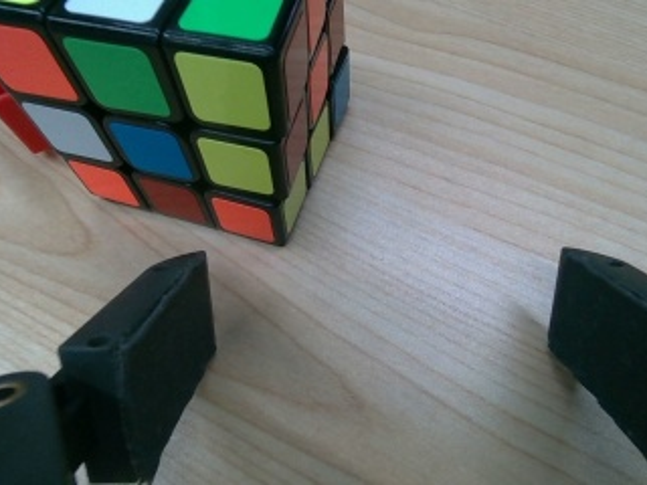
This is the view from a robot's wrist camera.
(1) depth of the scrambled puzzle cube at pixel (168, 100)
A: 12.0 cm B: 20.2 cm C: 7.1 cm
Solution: C
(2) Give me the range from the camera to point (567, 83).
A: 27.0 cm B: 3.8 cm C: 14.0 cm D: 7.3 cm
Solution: C
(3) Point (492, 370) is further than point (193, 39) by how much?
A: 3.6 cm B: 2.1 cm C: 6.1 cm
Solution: A
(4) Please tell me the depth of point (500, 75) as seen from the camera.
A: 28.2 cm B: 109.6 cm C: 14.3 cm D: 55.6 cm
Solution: C
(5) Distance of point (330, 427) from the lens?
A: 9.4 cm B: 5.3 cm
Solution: A
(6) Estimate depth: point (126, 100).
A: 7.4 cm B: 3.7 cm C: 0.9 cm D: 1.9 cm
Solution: A
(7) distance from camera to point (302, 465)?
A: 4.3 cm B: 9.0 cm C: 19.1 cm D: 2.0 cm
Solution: B
